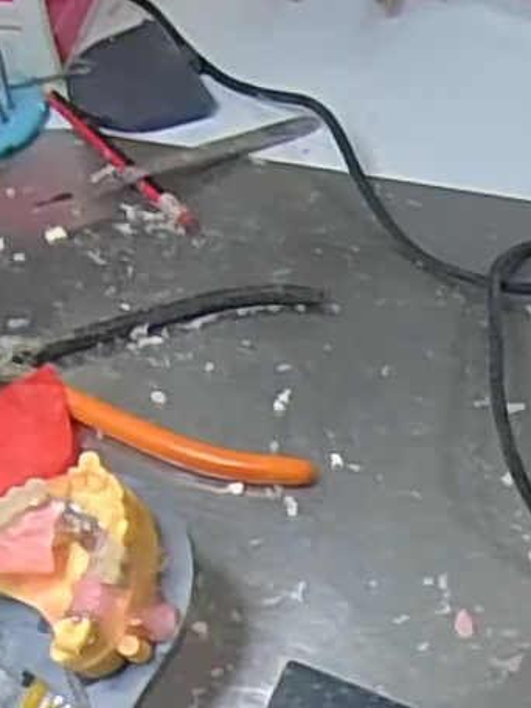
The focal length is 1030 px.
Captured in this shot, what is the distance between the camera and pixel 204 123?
48.6 centimetres

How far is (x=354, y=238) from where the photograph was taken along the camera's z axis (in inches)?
17.13

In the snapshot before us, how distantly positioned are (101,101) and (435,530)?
0.256m

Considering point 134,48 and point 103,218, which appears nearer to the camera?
point 103,218

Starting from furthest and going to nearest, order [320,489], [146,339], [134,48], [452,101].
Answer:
[452,101] → [134,48] → [146,339] → [320,489]

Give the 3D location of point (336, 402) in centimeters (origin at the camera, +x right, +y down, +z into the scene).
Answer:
(2.7, 1.8, 38.6)

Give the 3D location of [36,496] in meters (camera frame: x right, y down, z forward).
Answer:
(-0.062, 0.039, 0.291)

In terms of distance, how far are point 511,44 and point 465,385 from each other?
0.748 feet

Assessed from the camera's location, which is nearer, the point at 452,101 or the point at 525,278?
the point at 525,278

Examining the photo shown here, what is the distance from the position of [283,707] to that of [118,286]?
231mm

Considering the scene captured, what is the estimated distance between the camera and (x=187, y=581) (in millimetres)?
300

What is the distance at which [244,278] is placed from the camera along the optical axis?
0.426 m

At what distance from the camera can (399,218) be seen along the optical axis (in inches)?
17.29

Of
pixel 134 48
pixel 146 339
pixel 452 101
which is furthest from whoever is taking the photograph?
pixel 452 101

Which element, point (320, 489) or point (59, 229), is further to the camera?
point (59, 229)

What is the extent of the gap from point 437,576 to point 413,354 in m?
0.094

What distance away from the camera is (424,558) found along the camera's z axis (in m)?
0.345

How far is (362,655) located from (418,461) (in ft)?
0.246

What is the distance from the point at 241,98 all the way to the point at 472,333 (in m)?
0.174

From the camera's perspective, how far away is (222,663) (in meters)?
0.328

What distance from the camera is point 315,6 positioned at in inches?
21.24

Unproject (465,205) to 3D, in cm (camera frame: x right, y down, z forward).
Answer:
(8.9, -6.6, 44.8)

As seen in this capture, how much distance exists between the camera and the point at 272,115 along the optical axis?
1.611ft
